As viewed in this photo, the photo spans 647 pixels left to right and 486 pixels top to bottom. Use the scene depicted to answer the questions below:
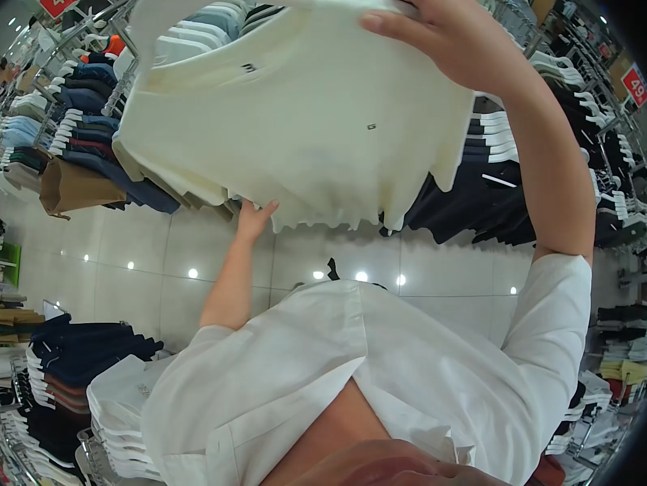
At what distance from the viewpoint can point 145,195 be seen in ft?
2.921

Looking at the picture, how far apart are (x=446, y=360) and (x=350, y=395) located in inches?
4.28

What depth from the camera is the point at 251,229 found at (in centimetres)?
50.8

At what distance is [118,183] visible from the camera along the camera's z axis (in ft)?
2.520

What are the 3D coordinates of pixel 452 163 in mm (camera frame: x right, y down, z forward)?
(195, -118, 322)

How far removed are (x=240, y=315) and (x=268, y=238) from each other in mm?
977

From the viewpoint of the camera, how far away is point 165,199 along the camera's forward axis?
969mm

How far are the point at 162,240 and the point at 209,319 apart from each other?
132.6 centimetres

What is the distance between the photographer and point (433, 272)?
1.495 meters

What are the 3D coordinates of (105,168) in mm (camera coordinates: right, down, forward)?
(-865, -307, 676)

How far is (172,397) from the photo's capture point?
0.186 metres

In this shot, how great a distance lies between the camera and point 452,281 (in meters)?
1.482

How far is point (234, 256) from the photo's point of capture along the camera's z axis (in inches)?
19.41

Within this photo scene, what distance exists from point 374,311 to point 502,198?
0.584m

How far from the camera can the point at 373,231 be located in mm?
1371

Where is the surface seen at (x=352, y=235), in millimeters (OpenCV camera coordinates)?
(173, -46, 1457)
